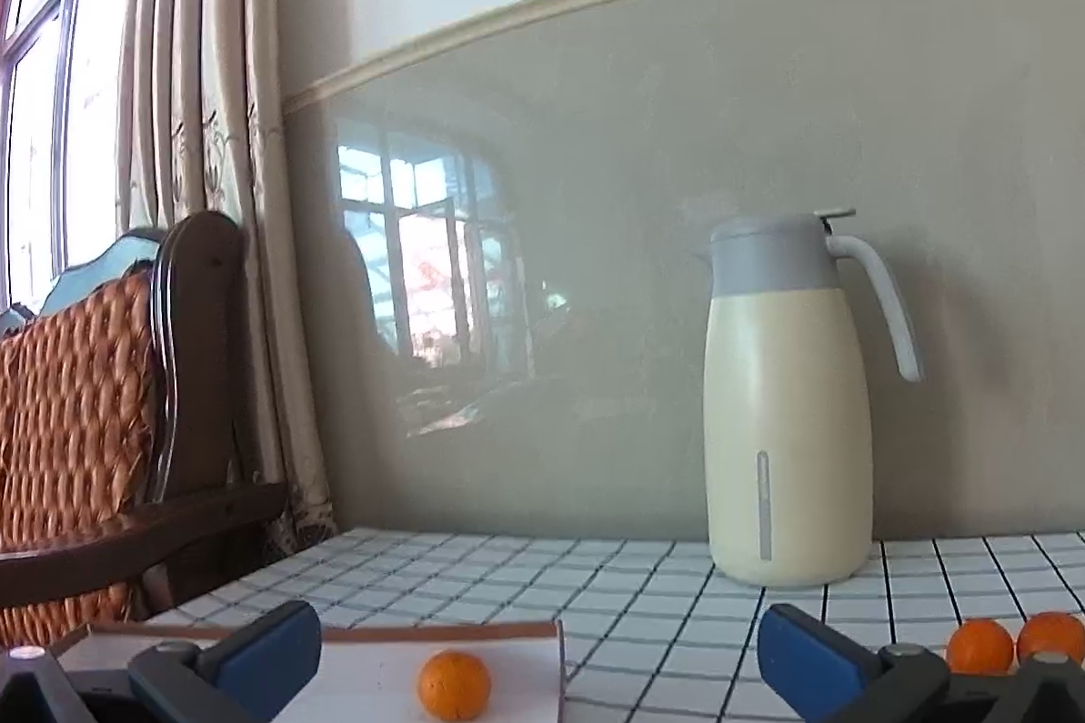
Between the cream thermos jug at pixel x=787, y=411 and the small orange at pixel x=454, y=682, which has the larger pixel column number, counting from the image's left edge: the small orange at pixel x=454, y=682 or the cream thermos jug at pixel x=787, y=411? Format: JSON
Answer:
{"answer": "the cream thermos jug"}
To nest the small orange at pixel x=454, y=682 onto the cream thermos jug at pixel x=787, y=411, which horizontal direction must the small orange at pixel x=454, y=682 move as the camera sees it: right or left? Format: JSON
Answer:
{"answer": "right"}
